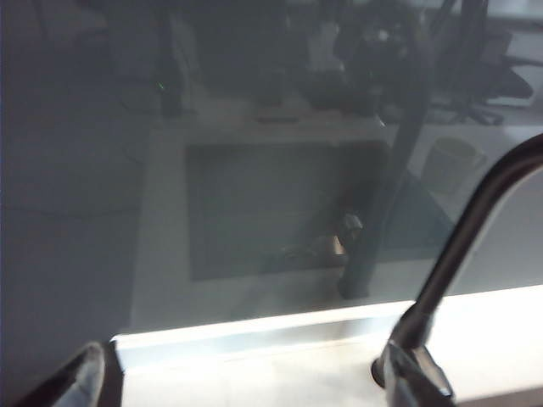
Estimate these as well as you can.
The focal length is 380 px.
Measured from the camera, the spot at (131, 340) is 437 mm away.
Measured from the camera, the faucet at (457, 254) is 339 mm away.
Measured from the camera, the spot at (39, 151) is 290 mm away.
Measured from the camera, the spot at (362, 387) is 476 mm away.
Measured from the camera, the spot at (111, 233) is 351 mm away.
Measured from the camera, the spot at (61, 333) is 420 mm away.
